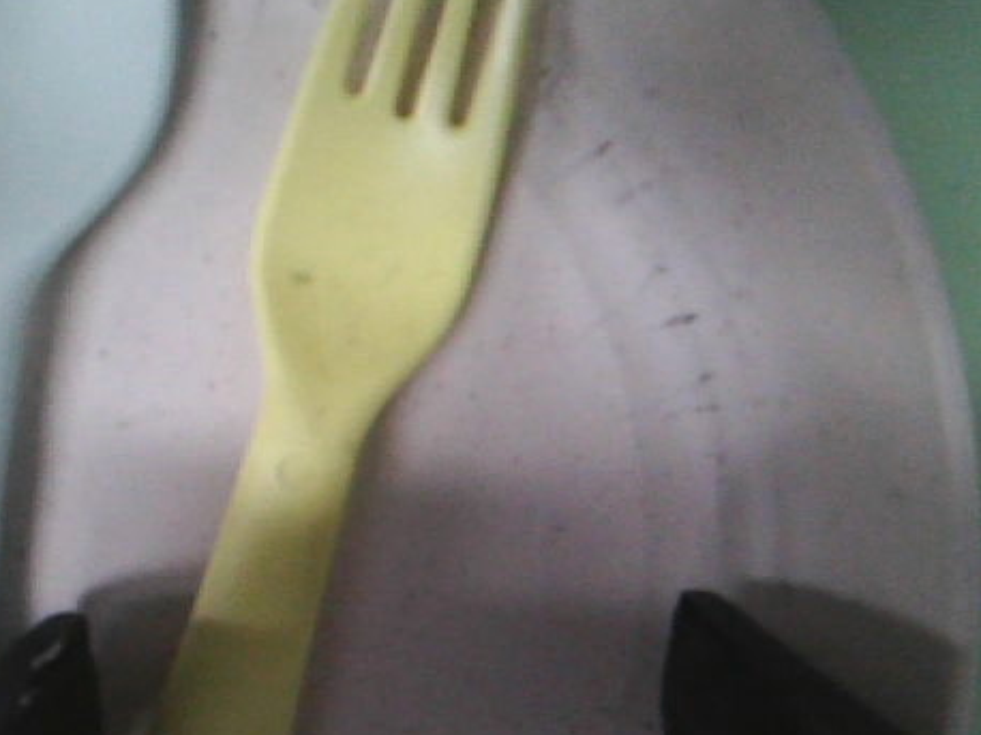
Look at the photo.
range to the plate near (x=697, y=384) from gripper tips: 4.6 centimeters
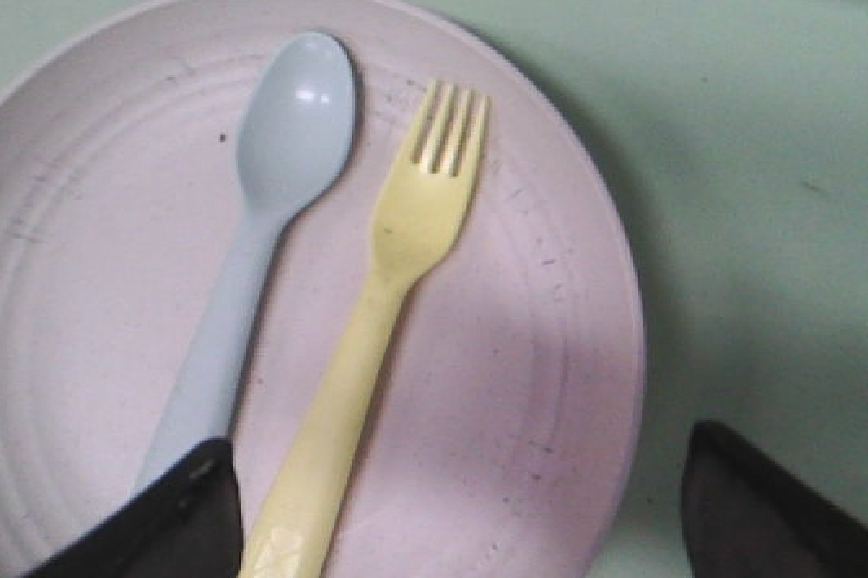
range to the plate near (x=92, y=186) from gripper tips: 17.1 centimeters
